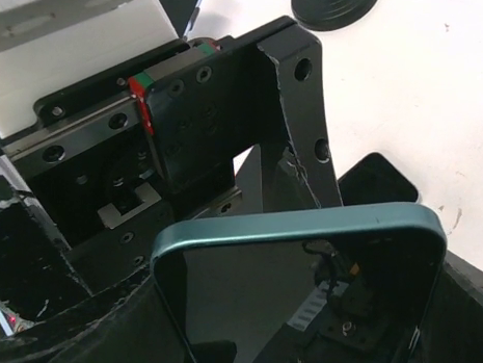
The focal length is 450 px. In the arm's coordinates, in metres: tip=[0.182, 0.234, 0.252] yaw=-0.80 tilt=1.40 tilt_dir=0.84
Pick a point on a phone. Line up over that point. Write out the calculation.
Phone: at (295, 289)
Spot straight below the gripper: (414, 354)
Error right in the picture ≈ 0.005 m (as if seen from straight overhead; perspective puts the point's pixel left of the landing spot)
Error up in the picture ≈ -0.021 m (as if seen from straight overhead; perspective puts the point's pixel above the landing spot)
Picture right, in the arm's axes = (cos(yaw), sin(yaw)) = (cos(-0.80), sin(-0.80)) = (0.697, -0.717)
Picture up, in the arm's axes = (-sin(yaw), cos(yaw)) = (0.717, 0.697)
Move = error right × picture right + error up × picture up = 0.005 × (0.697, -0.717) + (-0.021) × (0.717, 0.697) = (-0.012, -0.018) m
New position = tip + move = (0.182, 0.234) + (-0.012, -0.018) = (0.170, 0.216) m
Length of the move = √((-0.012)² + (-0.018)²) = 0.022 m
Lined up before moving (within 0.02 m)? 0.022 ≥ 0.02, so no
